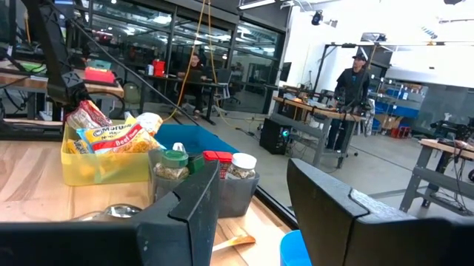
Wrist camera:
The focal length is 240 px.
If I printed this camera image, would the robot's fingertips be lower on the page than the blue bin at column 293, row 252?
No

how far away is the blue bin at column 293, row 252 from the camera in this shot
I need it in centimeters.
34.5 cm

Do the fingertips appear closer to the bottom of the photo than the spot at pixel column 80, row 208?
No

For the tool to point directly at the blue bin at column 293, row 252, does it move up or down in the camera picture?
Down

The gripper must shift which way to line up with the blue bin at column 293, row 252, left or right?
Right

